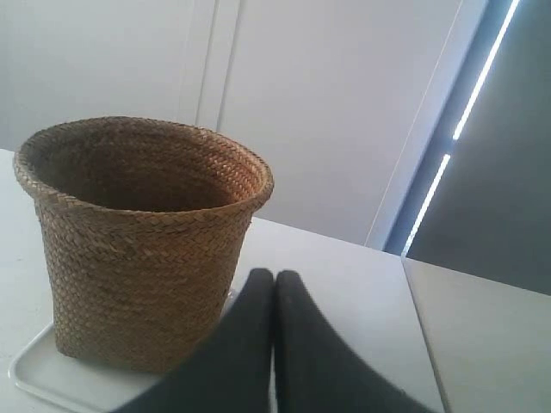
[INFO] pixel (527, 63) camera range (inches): 41.3
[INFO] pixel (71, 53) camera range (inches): 47.5
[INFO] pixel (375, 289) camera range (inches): 30.1
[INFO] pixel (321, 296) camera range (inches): 27.9
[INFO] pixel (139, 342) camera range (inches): 18.0
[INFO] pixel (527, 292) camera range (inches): 34.1
